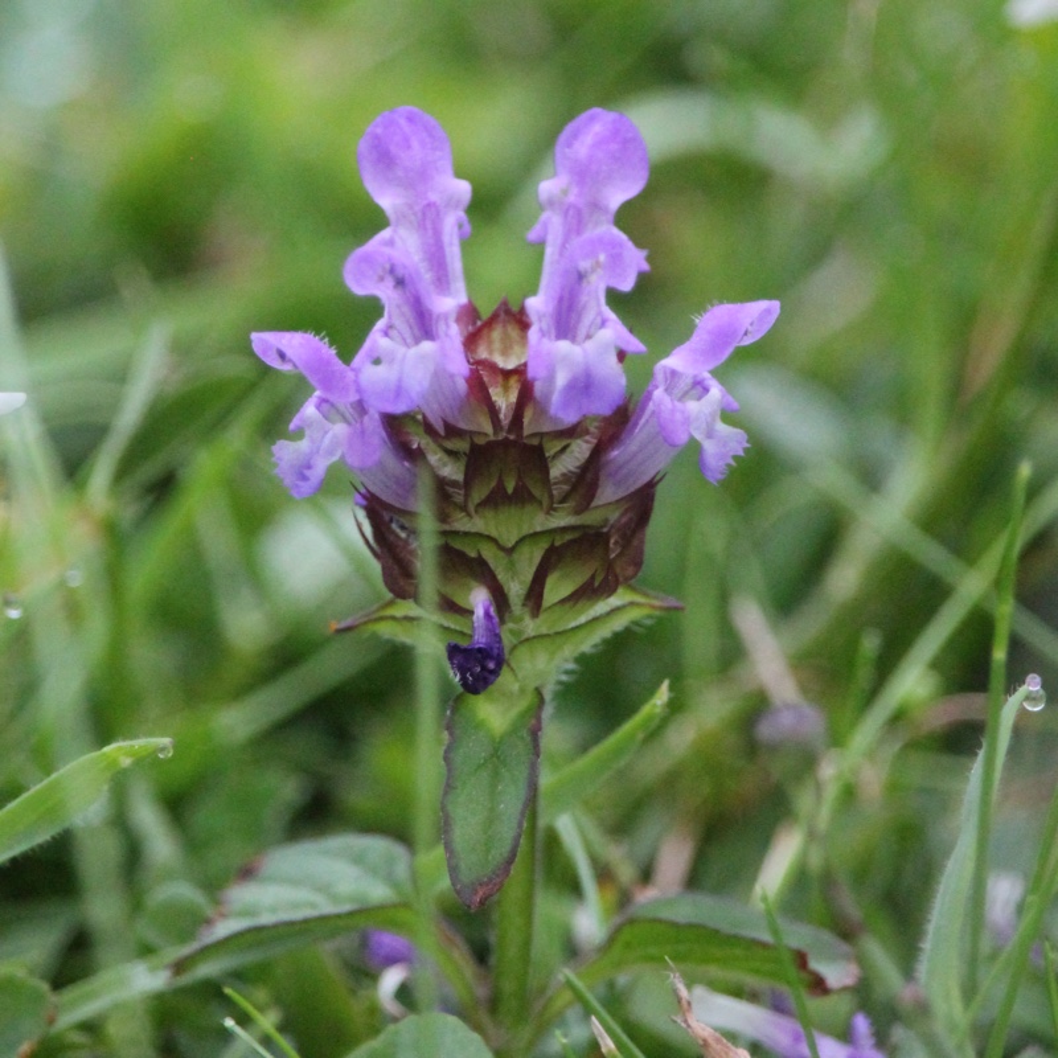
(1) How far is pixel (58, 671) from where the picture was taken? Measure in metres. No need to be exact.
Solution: Approximately 0.14 m.
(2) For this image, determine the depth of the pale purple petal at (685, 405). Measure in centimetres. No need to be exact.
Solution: Approximately 11 cm.
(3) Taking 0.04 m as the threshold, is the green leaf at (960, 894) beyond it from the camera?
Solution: Yes.
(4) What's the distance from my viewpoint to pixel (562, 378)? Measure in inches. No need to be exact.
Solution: Approximately 4 in.
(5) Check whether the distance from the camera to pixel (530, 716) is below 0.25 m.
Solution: Yes.
